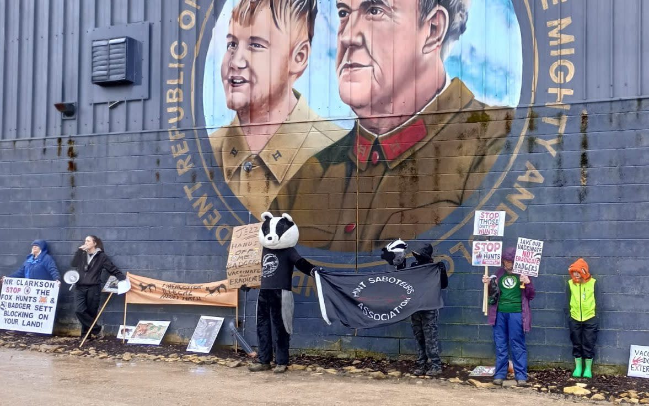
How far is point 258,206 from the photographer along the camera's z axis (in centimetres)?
1097

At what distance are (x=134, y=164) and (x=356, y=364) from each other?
194 inches

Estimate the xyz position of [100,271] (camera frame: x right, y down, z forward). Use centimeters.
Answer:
(-363, 111, 1180)

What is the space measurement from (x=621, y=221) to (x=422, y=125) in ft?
9.40

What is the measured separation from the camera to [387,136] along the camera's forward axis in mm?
10281

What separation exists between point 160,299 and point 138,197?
169 cm

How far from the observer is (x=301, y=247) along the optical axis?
10641 mm

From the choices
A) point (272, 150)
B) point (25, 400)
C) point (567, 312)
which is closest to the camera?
point (25, 400)

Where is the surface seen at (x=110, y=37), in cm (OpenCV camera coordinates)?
(-357, -275, 1215)

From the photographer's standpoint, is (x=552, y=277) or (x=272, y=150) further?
(x=272, y=150)

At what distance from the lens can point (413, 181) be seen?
10.1 metres

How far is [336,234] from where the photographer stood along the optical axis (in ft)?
34.2

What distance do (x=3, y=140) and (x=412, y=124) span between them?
7558mm

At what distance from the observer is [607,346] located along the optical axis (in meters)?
8.93

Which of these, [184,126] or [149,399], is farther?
[184,126]

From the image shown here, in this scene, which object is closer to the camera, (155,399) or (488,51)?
(155,399)

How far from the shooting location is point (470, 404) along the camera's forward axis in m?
7.67

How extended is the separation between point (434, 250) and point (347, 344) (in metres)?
1.83

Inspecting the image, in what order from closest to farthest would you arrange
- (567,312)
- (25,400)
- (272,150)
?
(25,400) → (567,312) → (272,150)

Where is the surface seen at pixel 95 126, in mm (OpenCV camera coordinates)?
(-3863, -1285, 12320)

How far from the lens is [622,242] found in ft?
29.5

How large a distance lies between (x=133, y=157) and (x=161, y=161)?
57 cm

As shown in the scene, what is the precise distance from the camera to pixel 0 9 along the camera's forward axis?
13.2 meters
